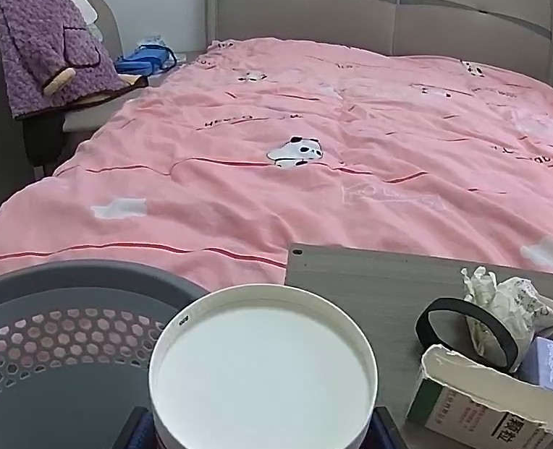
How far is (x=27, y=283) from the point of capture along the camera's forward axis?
282 mm

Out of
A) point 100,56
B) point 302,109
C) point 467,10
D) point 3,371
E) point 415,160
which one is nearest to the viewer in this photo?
point 3,371

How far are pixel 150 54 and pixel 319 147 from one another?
1.477m

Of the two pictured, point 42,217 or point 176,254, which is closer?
point 176,254

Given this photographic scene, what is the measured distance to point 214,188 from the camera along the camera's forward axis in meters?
0.597

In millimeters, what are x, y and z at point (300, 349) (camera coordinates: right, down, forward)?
(6, 29, 100)

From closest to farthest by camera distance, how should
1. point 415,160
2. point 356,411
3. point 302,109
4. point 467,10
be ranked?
point 356,411 < point 415,160 < point 302,109 < point 467,10

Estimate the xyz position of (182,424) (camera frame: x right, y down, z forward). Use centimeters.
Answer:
(-1.9, 3.9, 8.1)

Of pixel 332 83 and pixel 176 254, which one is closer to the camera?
pixel 176 254

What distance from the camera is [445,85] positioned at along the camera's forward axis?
149.7cm

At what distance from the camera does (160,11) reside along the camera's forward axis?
222.4cm

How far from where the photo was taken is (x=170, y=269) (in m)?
0.456

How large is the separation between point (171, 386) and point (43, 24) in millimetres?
1452

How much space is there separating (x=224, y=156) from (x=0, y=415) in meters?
0.518

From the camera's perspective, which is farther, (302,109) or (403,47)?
(403,47)

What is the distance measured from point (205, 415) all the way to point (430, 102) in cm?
121.2

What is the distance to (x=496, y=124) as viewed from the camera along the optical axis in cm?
106.8

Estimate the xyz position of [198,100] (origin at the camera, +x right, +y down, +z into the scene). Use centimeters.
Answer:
(-18.0, -30.1, 103.2)

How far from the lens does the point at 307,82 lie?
126.9cm

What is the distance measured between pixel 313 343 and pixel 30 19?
4.755ft

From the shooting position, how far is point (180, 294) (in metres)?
0.268

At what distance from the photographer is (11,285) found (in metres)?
0.276

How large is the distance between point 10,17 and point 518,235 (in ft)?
4.640
